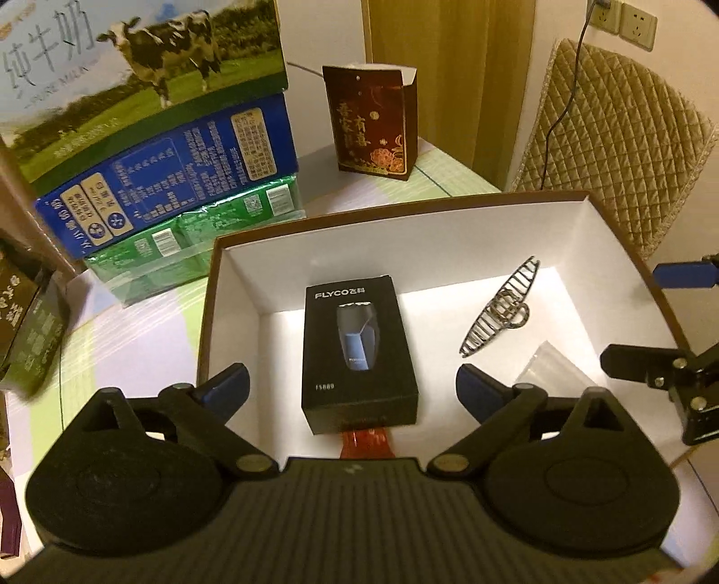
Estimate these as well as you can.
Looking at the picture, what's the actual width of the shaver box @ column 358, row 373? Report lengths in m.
0.078 m.

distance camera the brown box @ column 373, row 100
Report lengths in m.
0.354 m.

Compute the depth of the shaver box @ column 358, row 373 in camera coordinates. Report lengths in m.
0.228 m.

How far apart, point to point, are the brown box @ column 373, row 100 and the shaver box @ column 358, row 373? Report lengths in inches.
12.2 in.

